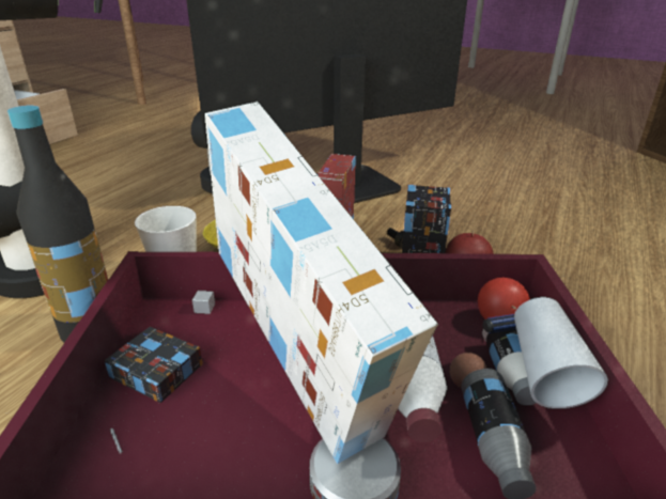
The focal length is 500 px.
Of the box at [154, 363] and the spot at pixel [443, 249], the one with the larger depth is the spot at pixel [443, 249].
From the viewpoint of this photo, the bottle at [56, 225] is 570 mm away.
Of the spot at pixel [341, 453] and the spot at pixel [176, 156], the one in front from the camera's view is the spot at pixel [341, 453].
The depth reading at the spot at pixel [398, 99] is 1072 mm.
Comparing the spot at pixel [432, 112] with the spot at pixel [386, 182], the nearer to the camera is the spot at pixel [386, 182].
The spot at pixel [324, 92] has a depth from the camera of 977 mm.
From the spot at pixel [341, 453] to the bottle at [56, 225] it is 405 mm.
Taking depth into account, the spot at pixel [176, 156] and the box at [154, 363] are 805 mm apart.
